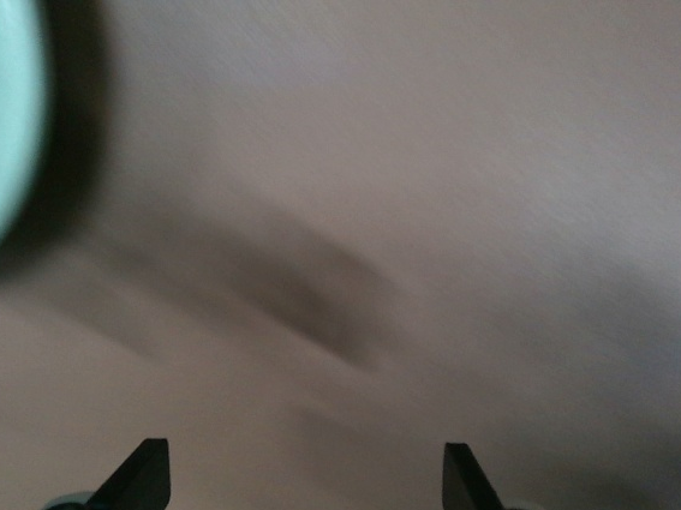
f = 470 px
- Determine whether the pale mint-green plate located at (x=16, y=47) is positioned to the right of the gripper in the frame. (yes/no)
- No
